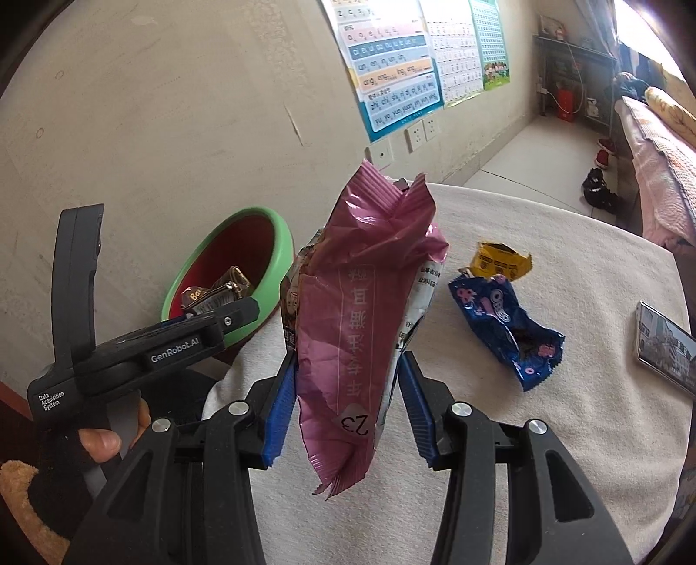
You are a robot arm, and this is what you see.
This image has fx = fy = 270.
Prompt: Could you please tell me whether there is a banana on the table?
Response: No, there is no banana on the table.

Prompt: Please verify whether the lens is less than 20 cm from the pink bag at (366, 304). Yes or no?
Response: Yes.

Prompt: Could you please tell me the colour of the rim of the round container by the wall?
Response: Green

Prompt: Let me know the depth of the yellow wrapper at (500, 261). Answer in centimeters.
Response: 22.4 cm, roughly.

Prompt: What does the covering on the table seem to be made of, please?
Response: It seems to be made of fabric.

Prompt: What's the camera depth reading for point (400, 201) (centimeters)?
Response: Approximately 10.4 cm.

